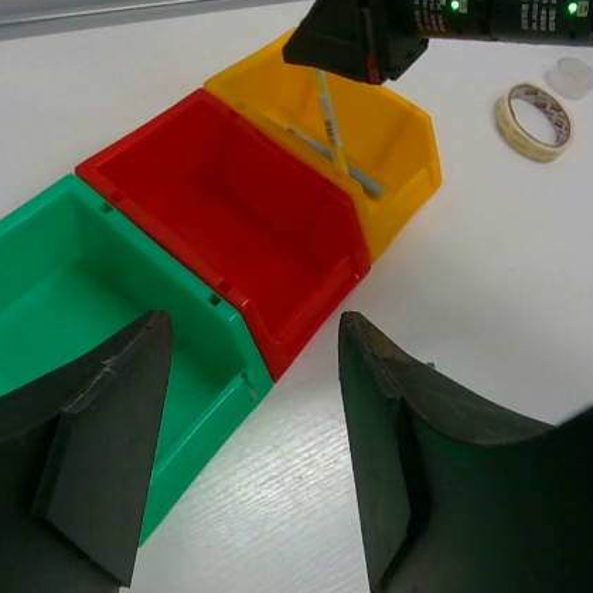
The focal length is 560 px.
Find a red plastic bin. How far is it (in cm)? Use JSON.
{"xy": [249, 218], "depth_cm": 44.2}
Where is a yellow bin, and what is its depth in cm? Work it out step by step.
Position in the image: (385, 132)
Endpoints: (264, 48), (419, 207)
Size in pixels = sqrt((419 - 264)^2 + (207 - 48)^2) = 222 px
True size ≈ 18.3 cm
Depth = focal length * true size / size in pixels = 560 * 18.3 / 222 = 46.2 cm
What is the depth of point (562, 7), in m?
0.26
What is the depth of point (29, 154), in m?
0.43
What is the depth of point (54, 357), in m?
0.36
